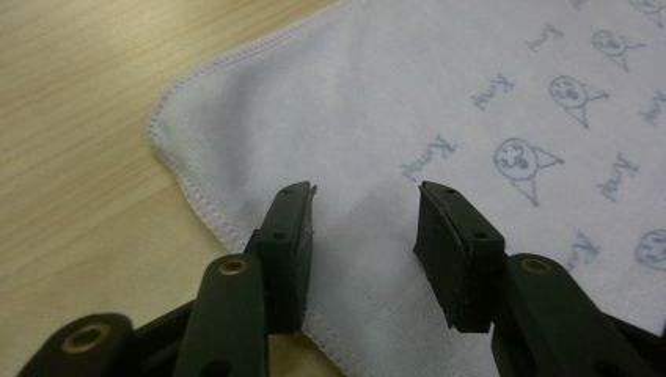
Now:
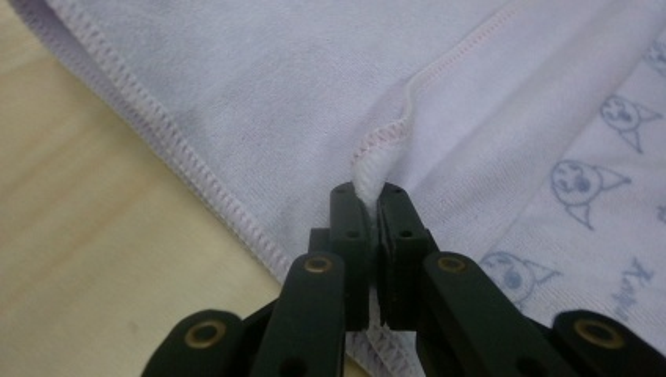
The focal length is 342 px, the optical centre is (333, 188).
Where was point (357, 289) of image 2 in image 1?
on the gripper
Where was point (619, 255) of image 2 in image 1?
out of view
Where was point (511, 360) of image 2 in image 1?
on the gripper
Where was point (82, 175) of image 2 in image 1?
hidden
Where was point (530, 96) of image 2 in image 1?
out of view
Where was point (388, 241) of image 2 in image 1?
on the gripper
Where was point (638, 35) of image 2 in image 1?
out of view
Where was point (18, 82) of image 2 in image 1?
[158, 197]
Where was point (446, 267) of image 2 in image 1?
on the gripper
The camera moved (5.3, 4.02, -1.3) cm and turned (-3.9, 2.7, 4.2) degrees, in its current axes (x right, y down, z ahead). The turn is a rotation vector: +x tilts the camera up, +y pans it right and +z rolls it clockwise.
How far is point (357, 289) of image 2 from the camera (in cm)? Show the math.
Same point in image 1: it moves with the camera, so can't triangulate
Depth ≈ 7.7 cm
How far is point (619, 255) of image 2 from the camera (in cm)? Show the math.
Same point in image 1: out of view, so can't triangulate
Depth ≈ 13.8 cm
